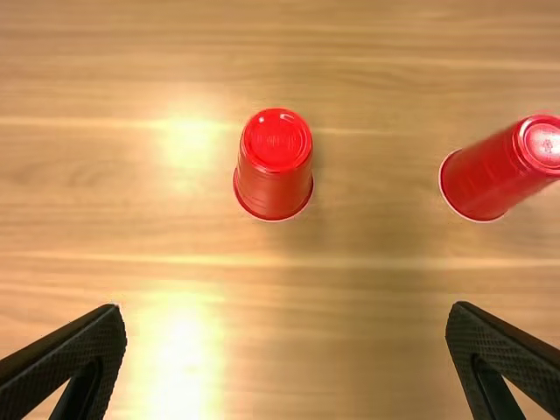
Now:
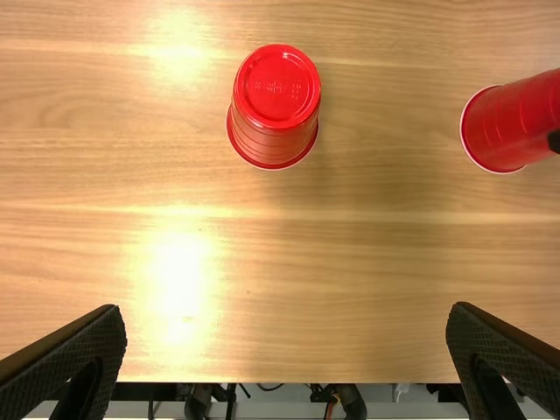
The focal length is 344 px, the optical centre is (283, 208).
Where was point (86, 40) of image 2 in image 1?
[117, 117]
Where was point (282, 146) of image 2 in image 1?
[281, 194]
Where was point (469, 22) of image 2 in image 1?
[435, 99]
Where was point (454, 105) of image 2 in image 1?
[432, 164]
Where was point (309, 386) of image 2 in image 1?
out of view
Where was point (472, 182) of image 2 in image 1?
[457, 230]
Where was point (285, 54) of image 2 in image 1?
[282, 115]
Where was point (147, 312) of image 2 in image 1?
[150, 362]
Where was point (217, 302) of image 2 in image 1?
[220, 350]
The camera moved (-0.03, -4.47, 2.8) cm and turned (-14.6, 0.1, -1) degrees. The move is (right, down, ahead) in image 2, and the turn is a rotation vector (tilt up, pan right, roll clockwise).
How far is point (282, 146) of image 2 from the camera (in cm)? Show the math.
Match in image 1: (281, 194)
Lens distortion: small
With the camera's turn undone = (281, 194) rotated by (14.6, -0.1, 1) degrees = (281, 103)
Parallax in y = 103 - 146 = -43 px
Pixels from centre = 103 - 208 = -105 px
Depth = (focal length * move down - pixels from centre * move ahead) / parallax = (344 * (-4.47) - (-105) * 2.8) / (-43) = (-1537.68 - (-294)) / (-43) = -1243.68 / (-43) = 28.9 cm
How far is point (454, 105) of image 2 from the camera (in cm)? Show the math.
Match in image 1: (432, 164)
Lens distortion: small
With the camera's turn undone = (432, 164) rotated by (14.6, -0.1, 1) degrees = (443, 73)
Parallax in y = 73 - 105 = -32 px
Pixels from centre = 73 - 208 = -135 px
Depth = (focal length * move down - pixels from centre * move ahead) / parallax = (344 * (-4.47) - (-135) * 2.8) / (-32) = (-1537.68 - (-378)) / (-32) = -1159.68 / (-32) = 36.2 cm
